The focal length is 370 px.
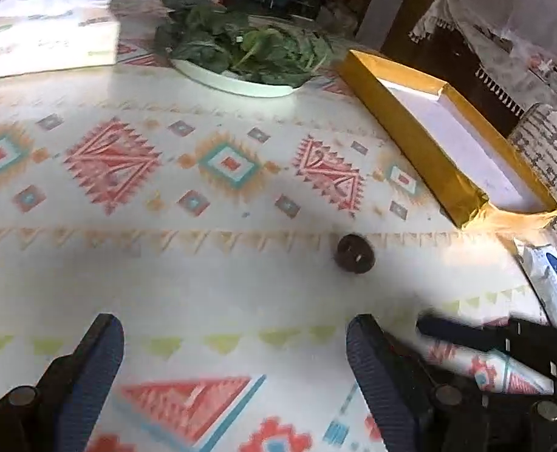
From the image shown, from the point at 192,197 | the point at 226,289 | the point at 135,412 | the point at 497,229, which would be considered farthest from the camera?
the point at 497,229

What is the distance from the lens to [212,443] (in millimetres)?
148

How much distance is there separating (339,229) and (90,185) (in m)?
0.18

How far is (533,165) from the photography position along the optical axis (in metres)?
0.63

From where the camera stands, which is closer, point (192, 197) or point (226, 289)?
point (226, 289)

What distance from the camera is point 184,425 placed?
0.15m

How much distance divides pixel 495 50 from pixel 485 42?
0.224 ft

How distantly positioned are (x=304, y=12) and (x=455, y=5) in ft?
7.24

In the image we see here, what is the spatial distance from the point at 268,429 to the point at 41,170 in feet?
0.70

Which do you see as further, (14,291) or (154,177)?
(154,177)

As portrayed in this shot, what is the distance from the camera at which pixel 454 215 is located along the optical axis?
13.37 inches

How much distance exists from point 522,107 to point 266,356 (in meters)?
1.45

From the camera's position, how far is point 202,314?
19.2cm

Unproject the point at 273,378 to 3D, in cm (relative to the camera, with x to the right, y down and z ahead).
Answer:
(-0.1, 7.8, 18.1)

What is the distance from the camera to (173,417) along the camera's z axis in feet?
0.49

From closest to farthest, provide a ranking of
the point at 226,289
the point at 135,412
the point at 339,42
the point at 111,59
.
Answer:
the point at 135,412
the point at 226,289
the point at 111,59
the point at 339,42

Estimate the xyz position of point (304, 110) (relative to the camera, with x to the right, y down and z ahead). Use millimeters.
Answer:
(29, -124, 389)

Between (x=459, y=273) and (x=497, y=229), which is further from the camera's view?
(x=497, y=229)

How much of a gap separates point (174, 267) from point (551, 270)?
36.2 cm

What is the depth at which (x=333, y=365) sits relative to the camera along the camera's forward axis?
198 millimetres

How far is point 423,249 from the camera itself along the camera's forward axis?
0.975 feet

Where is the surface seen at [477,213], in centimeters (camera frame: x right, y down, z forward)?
(18.8, -1.1, 31.6)

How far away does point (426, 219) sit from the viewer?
328 mm
